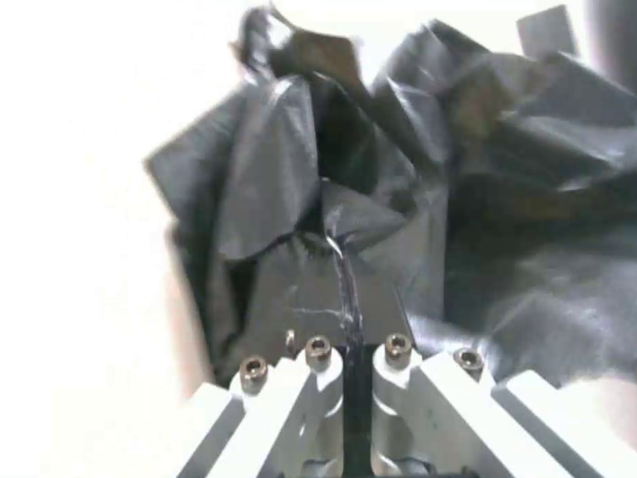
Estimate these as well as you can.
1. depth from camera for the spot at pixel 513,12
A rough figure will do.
Looks like 44 cm.
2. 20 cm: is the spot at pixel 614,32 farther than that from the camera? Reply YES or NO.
YES
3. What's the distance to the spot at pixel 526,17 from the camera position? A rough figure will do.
It's roughly 46 cm from the lens.
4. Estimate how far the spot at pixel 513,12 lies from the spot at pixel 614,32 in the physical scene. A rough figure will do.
Looks like 26 cm.
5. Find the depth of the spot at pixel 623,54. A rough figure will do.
About 55 cm from the camera.
